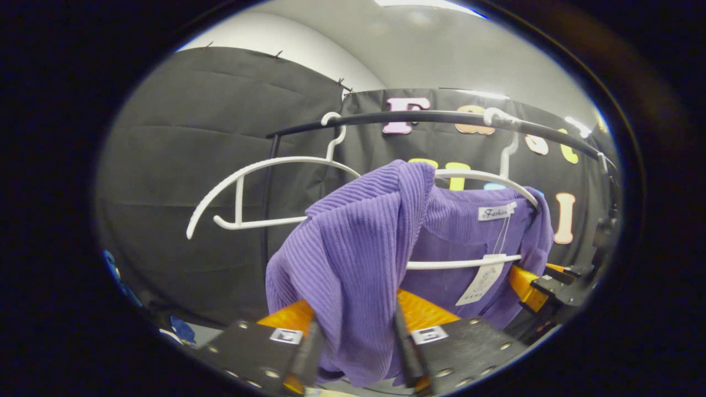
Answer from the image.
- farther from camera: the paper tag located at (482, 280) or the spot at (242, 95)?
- the spot at (242, 95)
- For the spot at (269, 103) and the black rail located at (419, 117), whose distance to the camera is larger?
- the spot at (269, 103)
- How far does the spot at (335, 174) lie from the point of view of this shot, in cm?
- roughly 103.5 centimeters
